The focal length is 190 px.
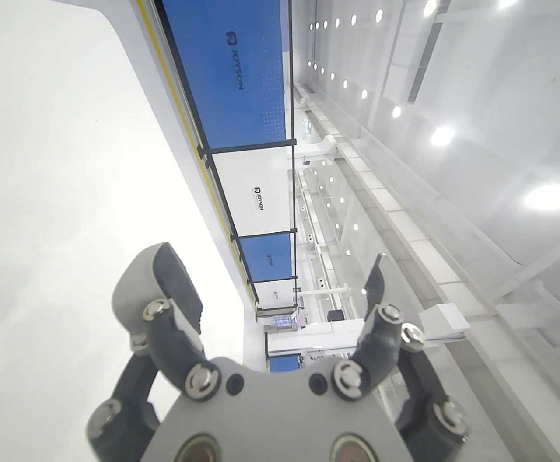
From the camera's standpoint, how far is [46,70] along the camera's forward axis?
173mm

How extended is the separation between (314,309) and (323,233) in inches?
87.58

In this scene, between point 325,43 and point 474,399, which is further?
point 325,43

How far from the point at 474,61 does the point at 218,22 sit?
3.422 meters

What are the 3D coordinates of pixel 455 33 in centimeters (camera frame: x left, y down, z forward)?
(-249.7, -284.8, 271.5)

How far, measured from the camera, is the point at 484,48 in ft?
8.067

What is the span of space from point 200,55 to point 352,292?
4902mm

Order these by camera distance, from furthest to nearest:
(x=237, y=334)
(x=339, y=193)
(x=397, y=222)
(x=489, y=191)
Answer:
(x=339, y=193)
(x=397, y=222)
(x=489, y=191)
(x=237, y=334)

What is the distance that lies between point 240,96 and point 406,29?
4019 mm

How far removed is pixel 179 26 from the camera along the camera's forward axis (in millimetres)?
1245

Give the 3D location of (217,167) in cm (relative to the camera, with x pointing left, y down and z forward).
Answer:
(53.2, -64.4, 179.3)

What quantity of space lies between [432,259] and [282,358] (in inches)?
129.72

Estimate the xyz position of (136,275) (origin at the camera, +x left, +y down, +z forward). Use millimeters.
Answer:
(59, 16, 83)

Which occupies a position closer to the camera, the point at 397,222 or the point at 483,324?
the point at 483,324

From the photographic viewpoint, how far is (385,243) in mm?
4404

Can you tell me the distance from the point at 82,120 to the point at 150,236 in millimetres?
160

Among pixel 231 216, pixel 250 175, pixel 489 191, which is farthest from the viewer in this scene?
pixel 489 191

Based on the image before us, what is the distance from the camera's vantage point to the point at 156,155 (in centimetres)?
33.1

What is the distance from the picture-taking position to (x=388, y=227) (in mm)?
4442

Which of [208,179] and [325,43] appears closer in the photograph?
[208,179]

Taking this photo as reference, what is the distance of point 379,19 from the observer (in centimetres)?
376.5

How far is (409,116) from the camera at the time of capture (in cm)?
362.3

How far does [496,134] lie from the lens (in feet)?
8.253
